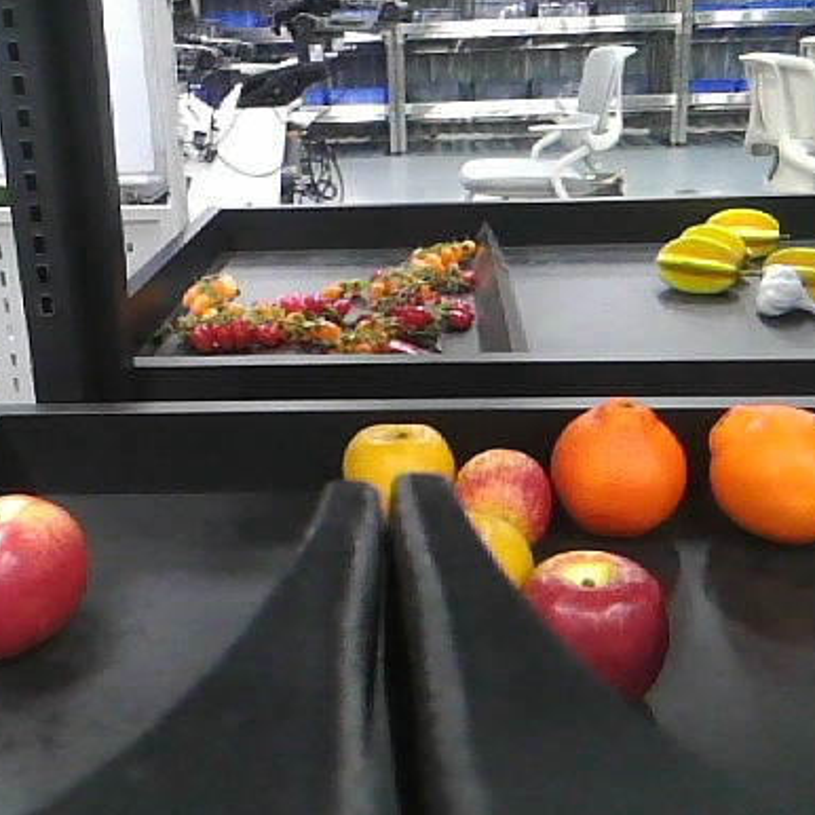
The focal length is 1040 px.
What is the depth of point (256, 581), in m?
0.695
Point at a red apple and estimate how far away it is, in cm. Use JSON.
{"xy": [1, 562], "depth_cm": 59.0}
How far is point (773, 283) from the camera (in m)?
1.219
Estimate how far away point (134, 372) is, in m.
0.910
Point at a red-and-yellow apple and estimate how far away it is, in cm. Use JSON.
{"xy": [503, 484], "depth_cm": 69.8}
